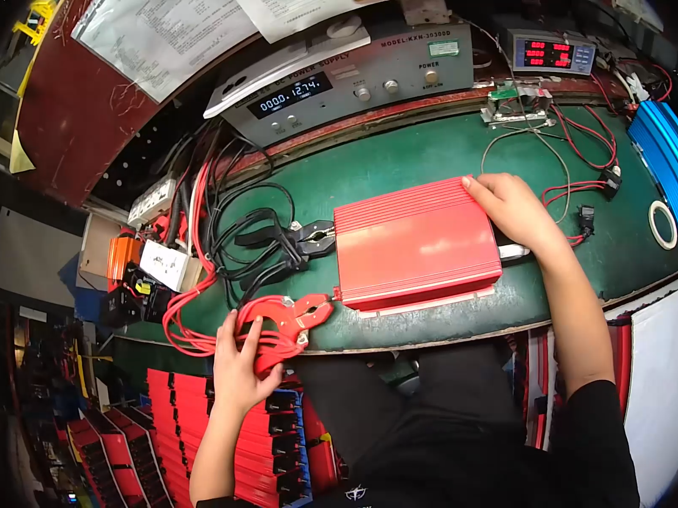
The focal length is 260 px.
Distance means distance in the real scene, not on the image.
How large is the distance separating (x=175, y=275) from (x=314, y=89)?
465mm

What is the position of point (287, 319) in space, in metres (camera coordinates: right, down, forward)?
(-0.082, 0.102, 0.397)

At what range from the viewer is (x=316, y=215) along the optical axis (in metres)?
0.462

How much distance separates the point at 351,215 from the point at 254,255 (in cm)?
24.1

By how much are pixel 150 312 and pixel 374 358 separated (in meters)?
0.745

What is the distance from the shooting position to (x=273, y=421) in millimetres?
564

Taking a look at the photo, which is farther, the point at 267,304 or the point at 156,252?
the point at 156,252

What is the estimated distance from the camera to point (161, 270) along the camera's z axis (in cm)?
52.1

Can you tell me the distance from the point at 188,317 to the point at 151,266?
0.567ft

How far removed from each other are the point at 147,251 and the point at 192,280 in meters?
0.216

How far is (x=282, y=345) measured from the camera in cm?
38.0

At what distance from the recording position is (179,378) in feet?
2.251

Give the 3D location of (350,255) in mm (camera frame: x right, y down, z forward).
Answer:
(32, 4, 749)

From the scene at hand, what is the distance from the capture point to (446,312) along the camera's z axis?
336mm

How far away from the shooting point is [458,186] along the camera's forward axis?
1.012 feet

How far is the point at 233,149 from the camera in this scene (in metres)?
0.530

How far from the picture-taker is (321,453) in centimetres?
71.5

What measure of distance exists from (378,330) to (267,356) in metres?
0.188

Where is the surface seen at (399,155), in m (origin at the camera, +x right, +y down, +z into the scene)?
(0.107, -0.175, 0.429)
